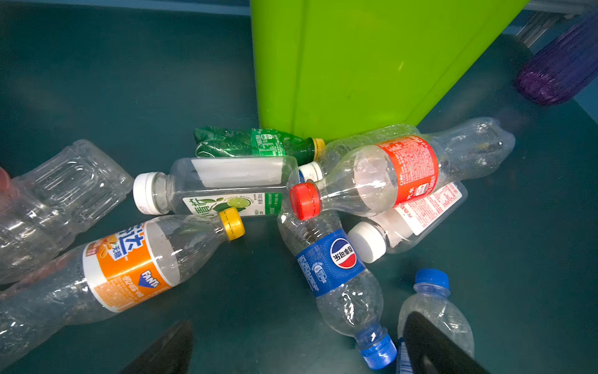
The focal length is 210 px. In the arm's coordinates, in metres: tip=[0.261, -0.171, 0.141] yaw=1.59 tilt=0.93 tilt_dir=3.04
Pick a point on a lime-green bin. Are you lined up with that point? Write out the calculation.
Lime-green bin: pixel (358, 64)
Spot straight below the gripper: (272, 319)
Gap right in the picture ≈ 0.065 m
Gap up in the picture ≈ 0.200 m
Picture right, in the arm's axes = (cos(yaw), sin(yaw)) = (cos(1.59), sin(1.59)) = (-0.019, 1.000)
Picture up, in the arm's axes = (-sin(yaw), cos(yaw)) = (-1.000, -0.019)
Move = gap right × picture right + gap up × picture up = 0.065 × (-0.019, 1.000) + 0.200 × (-1.000, -0.019) = (-0.201, 0.061) m
Goal = tip + move = (0.261, -0.171) + (-0.201, 0.061) = (0.060, -0.110) m
Distance to move = √((-0.201)² + 0.061²) = 0.210 m
Lined up (within 0.02 m)? 0.210 ≥ 0.02, so no
